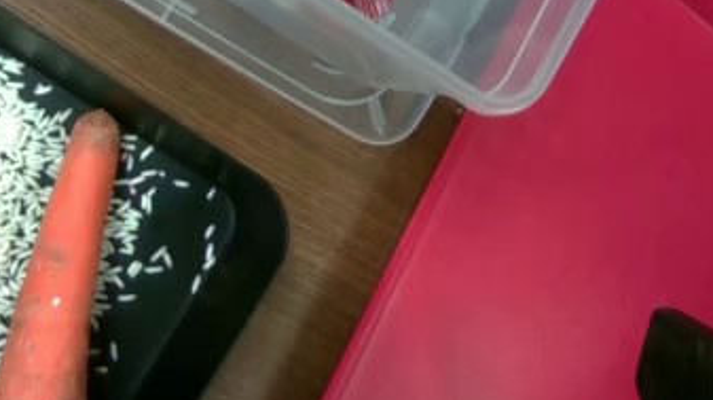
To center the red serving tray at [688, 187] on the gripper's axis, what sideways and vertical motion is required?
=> Right: 8.0 in; down: 5.2 in
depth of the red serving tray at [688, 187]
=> 14.6 in
